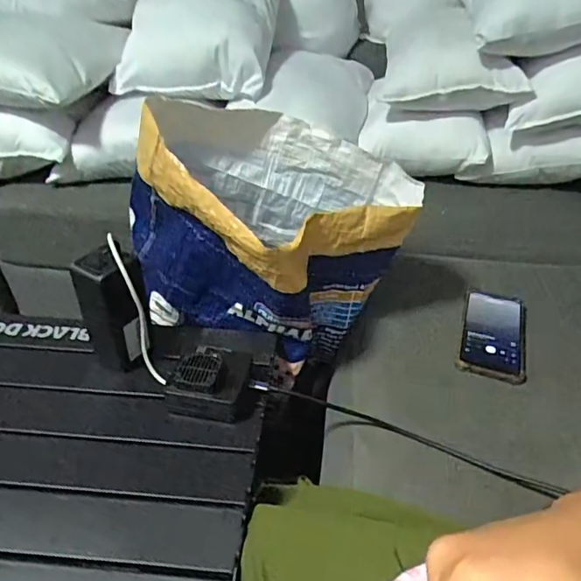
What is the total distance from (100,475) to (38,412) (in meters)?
0.108

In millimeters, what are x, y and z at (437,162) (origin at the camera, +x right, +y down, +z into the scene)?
(285, -250, 1043)

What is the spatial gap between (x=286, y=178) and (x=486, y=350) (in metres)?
0.351

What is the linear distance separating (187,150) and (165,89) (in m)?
0.437

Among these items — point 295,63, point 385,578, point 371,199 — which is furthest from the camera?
point 295,63

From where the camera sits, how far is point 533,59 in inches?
38.14

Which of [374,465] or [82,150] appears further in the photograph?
[82,150]

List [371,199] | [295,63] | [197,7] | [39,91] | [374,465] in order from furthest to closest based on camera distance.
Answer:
[295,63], [197,7], [39,91], [371,199], [374,465]

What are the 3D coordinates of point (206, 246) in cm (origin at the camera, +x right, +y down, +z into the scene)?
(-9.4, -4.9, 60.0)

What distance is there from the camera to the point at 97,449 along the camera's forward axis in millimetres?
505

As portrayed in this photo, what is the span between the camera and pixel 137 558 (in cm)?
43.2

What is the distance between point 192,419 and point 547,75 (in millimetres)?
864

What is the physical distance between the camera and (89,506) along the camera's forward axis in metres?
0.466

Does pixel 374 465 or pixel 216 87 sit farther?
pixel 216 87

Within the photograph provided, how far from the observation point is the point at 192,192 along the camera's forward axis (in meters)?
0.542

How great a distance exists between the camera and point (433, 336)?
0.707 m

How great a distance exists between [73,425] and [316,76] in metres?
0.896

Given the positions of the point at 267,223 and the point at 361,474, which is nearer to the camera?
the point at 361,474

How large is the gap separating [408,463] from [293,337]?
0.191 m

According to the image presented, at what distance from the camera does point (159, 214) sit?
0.633 metres

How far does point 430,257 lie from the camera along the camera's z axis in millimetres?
897

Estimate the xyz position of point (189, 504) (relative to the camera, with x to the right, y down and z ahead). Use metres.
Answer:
(-0.089, 0.188, 0.471)

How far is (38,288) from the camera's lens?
113.6 centimetres
